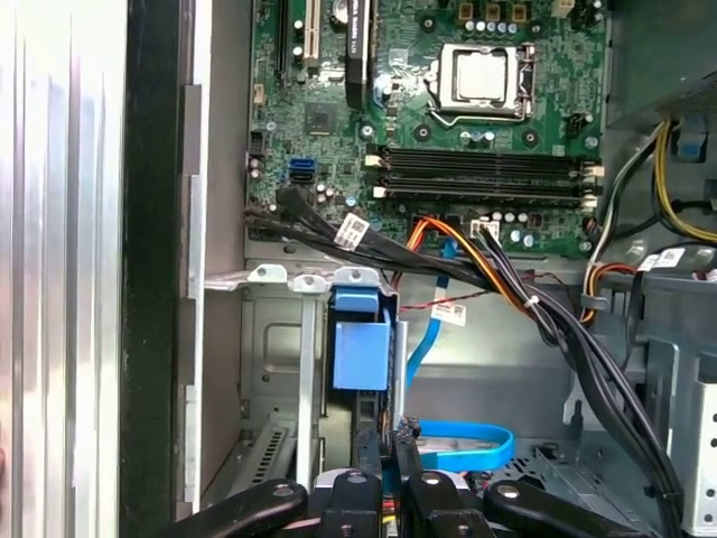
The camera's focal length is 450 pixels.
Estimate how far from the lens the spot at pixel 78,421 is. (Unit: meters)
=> About 0.336 meters from the camera.
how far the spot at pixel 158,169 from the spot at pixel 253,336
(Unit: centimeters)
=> It's about 19.4 centimeters.
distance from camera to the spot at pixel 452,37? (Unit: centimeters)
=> Roughly 30.4 centimeters.
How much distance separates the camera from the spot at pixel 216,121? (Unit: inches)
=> I'd estimate 9.6 inches.
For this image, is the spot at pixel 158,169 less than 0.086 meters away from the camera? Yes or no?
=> no
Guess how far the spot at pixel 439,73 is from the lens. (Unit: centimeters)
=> It's about 30.2 centimeters away.
